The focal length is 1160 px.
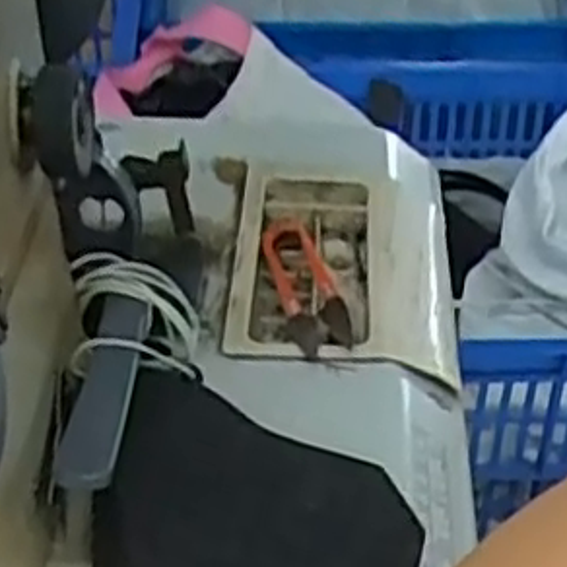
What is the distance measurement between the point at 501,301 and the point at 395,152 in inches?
9.19

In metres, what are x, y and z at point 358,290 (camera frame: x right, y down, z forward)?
(0.035, 0.003, 0.538)

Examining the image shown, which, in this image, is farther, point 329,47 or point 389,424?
point 329,47

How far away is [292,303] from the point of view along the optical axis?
0.523m

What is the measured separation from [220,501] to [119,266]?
10.6 cm

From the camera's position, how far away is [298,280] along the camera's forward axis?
542 mm

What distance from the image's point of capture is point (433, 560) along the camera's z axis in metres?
0.408

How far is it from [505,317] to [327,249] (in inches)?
11.97

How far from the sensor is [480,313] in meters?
0.825

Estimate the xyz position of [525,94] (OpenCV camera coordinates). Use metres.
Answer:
(0.203, -0.158, 0.985)

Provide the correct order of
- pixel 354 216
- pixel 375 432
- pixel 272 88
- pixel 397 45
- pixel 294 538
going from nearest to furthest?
pixel 294 538 → pixel 375 432 → pixel 354 216 → pixel 272 88 → pixel 397 45

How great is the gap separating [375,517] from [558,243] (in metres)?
0.463

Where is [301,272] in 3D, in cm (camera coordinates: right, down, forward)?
(0.9, -0.5, 54.2)

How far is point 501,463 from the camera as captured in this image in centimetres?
76.6

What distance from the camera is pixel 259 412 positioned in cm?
43.1

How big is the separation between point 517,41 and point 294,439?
0.950m

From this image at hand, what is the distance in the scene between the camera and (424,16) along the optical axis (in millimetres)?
1310

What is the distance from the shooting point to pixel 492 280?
831 mm

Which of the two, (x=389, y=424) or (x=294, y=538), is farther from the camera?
(x=389, y=424)

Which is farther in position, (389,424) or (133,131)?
(133,131)

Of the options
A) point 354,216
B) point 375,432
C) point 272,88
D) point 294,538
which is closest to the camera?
point 294,538

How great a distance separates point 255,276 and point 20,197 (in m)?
0.173

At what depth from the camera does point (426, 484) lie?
1.431 feet
